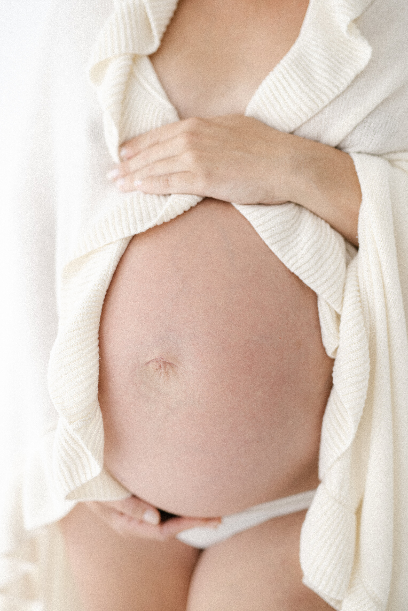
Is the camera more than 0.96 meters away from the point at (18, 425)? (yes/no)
No
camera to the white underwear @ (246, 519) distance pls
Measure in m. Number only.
0.683
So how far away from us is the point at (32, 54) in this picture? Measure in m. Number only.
0.613
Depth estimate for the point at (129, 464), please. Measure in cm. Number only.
60.2
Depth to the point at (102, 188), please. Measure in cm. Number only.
60.5
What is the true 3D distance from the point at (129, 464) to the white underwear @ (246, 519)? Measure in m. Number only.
0.160
